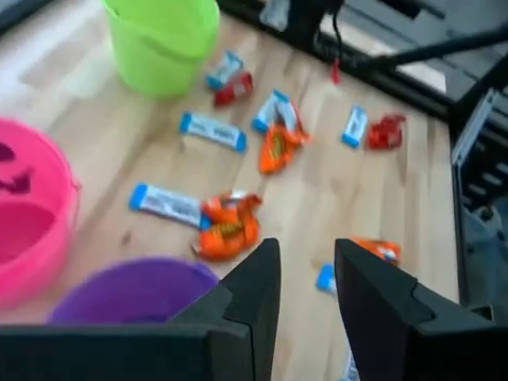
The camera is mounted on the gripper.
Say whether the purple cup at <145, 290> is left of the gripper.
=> yep
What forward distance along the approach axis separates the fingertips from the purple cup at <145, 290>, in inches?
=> 6.1 inches
